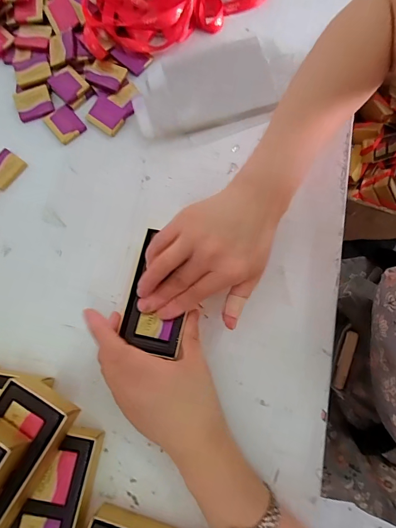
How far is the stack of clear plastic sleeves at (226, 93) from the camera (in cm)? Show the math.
Endpoints: (134, 110), (299, 63)
Real size ≈ 19.6 cm
Apparent size = sqrt((299 - 134)^2 + (110 - 63)^2) = 172 px
Focal length ≈ 350 px
Depth = focal length * real size / apparent size = 350 * 19.6 / 172 = 39.9 cm
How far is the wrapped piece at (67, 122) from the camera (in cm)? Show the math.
Endpoints: (54, 110), (76, 138)
Real size ≈ 3.9 cm
Apparent size = sqrt((76 - 54)^2 + (138 - 110)^2) = 36 px
Depth = focal length * real size / apparent size = 350 * 3.9 / 36 = 37.9 cm
